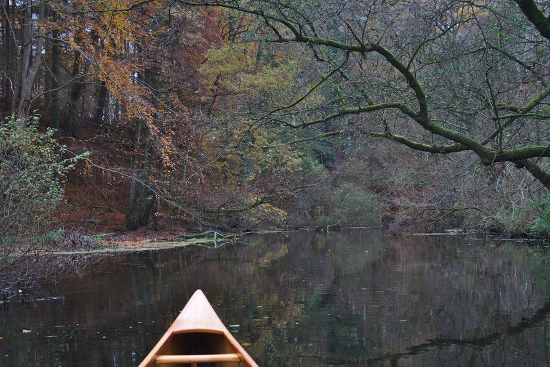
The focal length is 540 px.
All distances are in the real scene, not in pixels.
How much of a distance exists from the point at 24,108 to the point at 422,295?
40.0 ft

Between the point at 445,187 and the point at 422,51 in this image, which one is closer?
the point at 422,51

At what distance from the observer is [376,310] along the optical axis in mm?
7613

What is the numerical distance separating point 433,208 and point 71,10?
11.7 metres

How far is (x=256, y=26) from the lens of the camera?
25.6ft

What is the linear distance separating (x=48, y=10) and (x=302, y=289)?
1403 centimetres

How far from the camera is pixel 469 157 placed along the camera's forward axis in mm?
13086

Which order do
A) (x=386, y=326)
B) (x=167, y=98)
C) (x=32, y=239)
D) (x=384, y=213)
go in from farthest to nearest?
1. (x=384, y=213)
2. (x=167, y=98)
3. (x=32, y=239)
4. (x=386, y=326)

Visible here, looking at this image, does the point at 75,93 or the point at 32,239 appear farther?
the point at 75,93

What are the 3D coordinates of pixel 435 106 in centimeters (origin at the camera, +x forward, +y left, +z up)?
(894, -268, 129)

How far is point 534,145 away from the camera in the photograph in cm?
962

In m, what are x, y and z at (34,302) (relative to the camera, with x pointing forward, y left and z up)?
(8.40, 3.76, -1.85)

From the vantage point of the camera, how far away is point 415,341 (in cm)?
610

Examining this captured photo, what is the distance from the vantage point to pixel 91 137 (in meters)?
23.8

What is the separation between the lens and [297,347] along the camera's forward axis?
231 inches

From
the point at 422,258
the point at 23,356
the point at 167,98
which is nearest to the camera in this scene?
the point at 23,356

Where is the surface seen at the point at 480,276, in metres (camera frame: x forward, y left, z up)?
(10.56, -4.05, -1.82)

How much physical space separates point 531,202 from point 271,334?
443 inches

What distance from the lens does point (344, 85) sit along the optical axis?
9.41m

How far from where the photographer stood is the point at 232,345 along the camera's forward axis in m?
4.43

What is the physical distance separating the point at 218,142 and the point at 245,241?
4.89 metres

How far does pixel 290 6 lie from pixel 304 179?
18472 mm

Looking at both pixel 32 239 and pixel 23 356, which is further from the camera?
pixel 32 239
